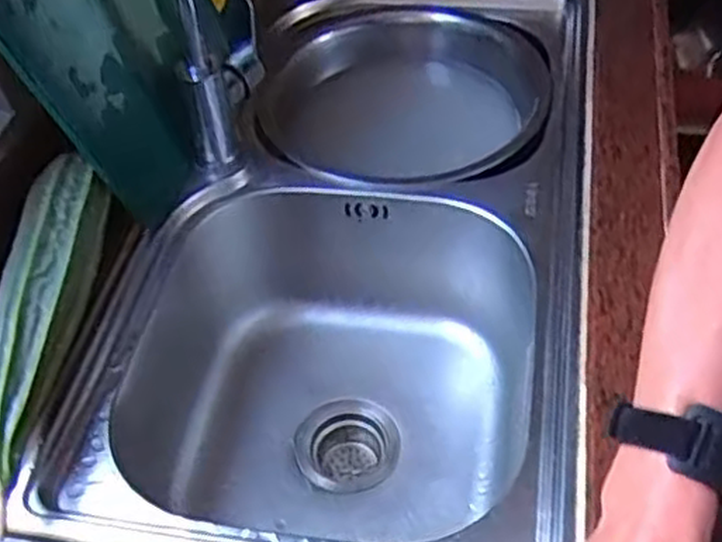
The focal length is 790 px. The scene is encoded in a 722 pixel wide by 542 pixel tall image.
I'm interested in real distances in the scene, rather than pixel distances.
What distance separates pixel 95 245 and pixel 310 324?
0.933 feet

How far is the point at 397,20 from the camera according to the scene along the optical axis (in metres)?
1.00

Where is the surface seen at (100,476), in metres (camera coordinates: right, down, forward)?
(-0.205, 0.162, 0.610)

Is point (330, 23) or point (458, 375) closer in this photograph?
point (458, 375)

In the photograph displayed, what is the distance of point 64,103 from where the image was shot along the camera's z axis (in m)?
0.69

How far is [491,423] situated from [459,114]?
394 millimetres

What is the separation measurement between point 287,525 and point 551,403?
0.30 m

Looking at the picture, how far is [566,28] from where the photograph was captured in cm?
94.8

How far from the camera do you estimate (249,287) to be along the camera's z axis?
0.88m

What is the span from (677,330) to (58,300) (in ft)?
1.52

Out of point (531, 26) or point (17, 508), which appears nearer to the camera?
point (17, 508)

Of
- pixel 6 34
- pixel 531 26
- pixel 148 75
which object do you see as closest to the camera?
pixel 6 34

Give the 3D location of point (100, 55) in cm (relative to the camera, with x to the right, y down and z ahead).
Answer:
(-23.6, -19.4, 73.4)

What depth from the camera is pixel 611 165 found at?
750 millimetres

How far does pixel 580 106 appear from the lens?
837 mm

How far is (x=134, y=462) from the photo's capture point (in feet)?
3.69

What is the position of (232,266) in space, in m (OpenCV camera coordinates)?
(-0.137, -0.004, 0.849)

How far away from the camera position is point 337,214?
2.694ft

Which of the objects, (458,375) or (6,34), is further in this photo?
(458,375)

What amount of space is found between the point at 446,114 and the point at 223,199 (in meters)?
0.33

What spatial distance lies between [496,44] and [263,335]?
1.479 ft

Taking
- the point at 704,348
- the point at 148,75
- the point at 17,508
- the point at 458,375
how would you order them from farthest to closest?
the point at 458,375 → the point at 148,75 → the point at 17,508 → the point at 704,348

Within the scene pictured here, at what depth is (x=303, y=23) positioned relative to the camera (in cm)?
100.1
